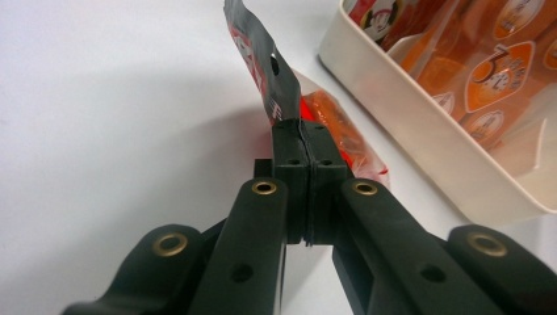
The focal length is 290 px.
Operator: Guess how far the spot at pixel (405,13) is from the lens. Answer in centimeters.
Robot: It's roughly 23.5 cm from the lens.
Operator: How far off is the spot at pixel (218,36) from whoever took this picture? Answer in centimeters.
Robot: The depth is 22.7 cm.
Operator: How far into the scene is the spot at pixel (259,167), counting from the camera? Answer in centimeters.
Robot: It's 10.6 cm away.
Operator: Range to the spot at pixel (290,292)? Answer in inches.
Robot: I'd estimate 5.6 in.
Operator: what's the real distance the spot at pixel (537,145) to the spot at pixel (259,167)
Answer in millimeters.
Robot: They're about 310 mm apart.
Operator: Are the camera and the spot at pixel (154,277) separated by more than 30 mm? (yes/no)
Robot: yes
